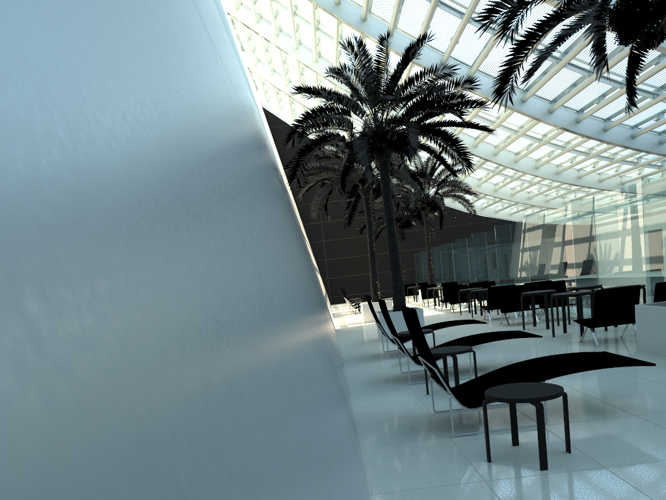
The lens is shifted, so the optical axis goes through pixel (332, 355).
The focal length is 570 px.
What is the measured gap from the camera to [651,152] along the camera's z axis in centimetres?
1867

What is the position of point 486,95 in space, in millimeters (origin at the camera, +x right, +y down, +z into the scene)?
(4979, -8416, 18355)

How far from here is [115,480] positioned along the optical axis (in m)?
0.43

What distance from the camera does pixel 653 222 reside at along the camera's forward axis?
976 centimetres

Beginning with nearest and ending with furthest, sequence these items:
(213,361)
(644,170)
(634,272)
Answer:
(213,361) < (634,272) < (644,170)

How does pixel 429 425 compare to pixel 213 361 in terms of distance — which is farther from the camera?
pixel 429 425

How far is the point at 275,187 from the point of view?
6818 millimetres

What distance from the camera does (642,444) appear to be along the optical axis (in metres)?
4.23

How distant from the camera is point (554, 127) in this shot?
811 inches

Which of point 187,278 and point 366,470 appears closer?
point 187,278

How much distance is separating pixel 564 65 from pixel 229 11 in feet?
49.0

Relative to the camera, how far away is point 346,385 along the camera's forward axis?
8002 mm

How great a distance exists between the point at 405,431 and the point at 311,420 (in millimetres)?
3514

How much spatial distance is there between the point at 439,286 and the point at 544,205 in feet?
24.7

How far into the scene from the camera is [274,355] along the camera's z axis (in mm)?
1567

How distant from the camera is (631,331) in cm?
1006

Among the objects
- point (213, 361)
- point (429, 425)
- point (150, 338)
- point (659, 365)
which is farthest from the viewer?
point (659, 365)

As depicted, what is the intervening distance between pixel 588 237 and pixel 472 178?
19.9m

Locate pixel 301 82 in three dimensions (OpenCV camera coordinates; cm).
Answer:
(-155, -1339, 2781)

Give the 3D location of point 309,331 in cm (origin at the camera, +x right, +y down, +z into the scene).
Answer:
(-15, -15, 354)

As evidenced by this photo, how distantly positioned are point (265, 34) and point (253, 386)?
26.5 m

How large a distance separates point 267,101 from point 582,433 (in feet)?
117
